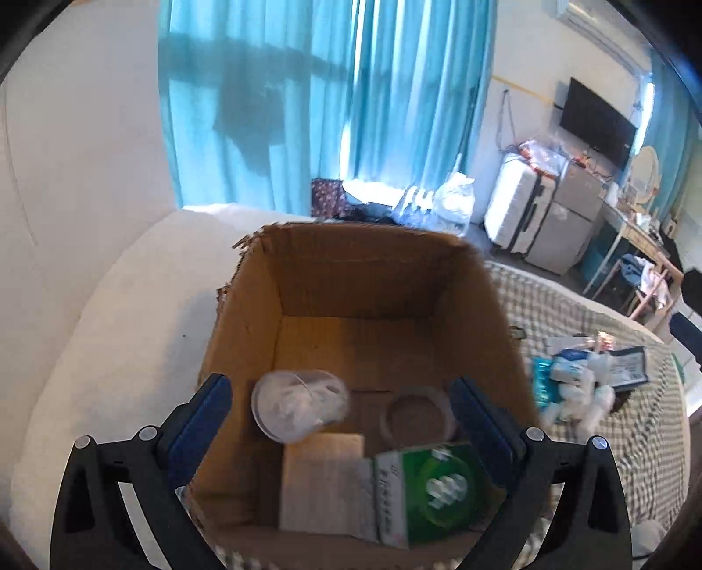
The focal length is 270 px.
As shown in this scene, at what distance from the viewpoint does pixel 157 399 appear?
9.01 inches

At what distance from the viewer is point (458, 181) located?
1291mm

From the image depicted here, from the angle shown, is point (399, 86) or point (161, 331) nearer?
point (161, 331)

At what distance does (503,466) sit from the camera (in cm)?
5.8

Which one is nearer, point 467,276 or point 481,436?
point 481,436

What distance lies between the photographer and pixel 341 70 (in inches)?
47.54

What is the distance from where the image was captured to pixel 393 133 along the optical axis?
1630mm

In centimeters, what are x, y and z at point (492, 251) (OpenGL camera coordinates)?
(100.0, 31.9, -156.3)

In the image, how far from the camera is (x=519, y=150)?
4.250ft

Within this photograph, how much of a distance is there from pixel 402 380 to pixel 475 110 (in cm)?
187.8

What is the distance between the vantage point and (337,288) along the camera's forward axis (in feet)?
0.94

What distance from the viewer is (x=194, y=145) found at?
0.52 meters

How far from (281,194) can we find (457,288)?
0.95m

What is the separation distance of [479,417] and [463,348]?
178mm

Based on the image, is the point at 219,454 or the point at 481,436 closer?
the point at 481,436

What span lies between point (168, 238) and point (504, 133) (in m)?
1.96

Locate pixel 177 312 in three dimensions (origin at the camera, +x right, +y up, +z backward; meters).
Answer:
(-0.220, -0.017, -0.312)
